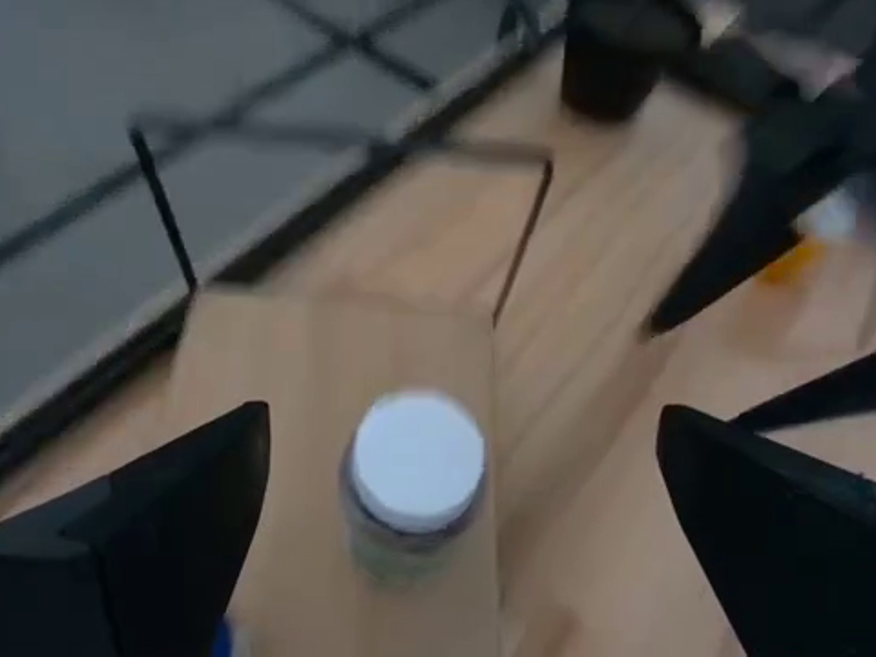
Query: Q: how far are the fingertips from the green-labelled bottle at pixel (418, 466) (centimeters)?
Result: 11.6 cm.
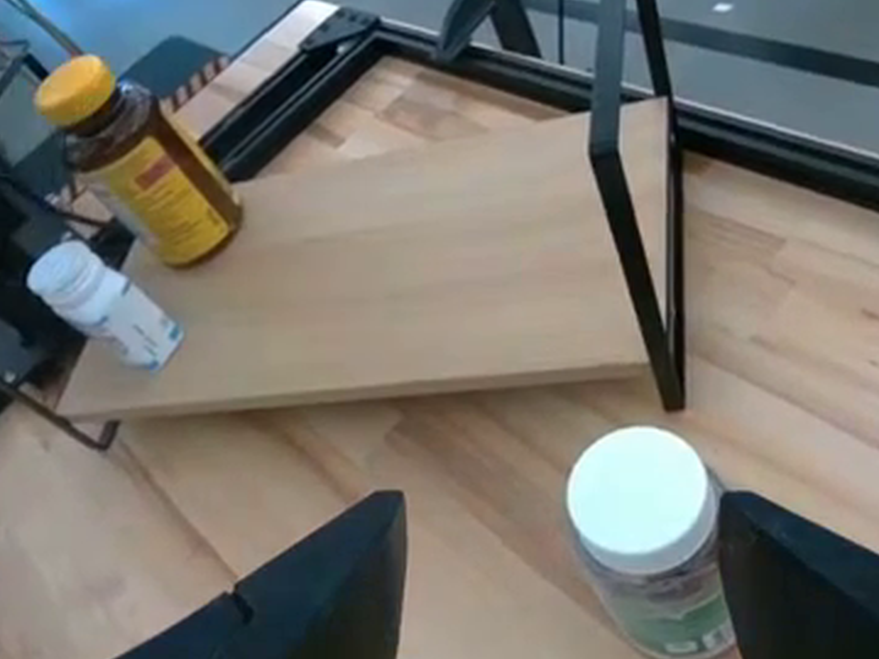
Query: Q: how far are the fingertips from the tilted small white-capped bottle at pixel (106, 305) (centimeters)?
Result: 43.9 cm.
